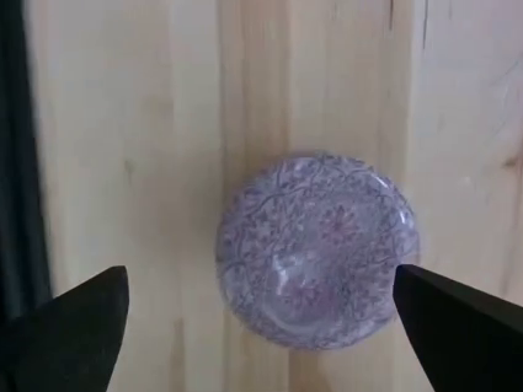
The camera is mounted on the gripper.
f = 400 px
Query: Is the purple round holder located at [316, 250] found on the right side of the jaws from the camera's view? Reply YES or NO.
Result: YES.
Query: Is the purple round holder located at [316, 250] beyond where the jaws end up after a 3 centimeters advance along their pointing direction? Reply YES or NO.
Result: NO.
